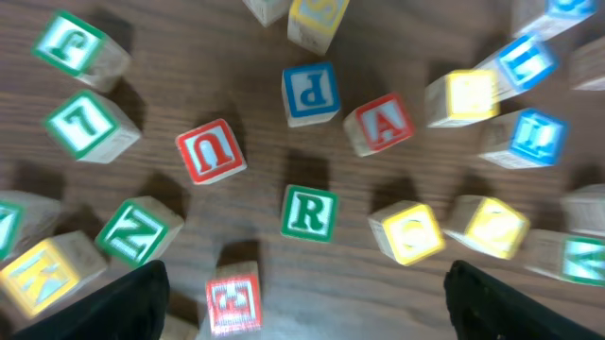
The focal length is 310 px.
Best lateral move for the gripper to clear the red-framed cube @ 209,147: right.
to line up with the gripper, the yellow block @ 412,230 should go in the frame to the left.
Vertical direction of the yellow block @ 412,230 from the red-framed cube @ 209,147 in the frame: down
